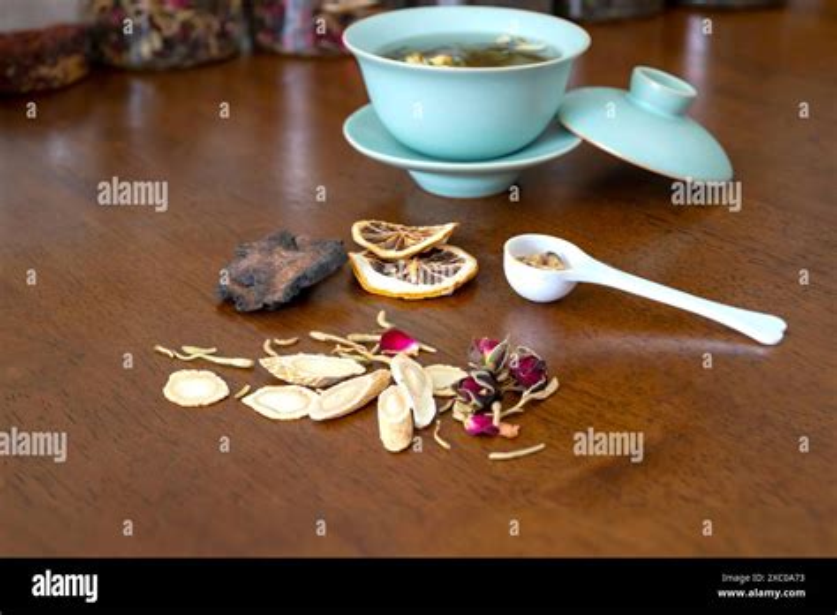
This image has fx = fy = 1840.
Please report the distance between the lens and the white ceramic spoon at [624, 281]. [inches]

around 26.0 inches

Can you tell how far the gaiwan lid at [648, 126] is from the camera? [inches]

around 29.2 inches

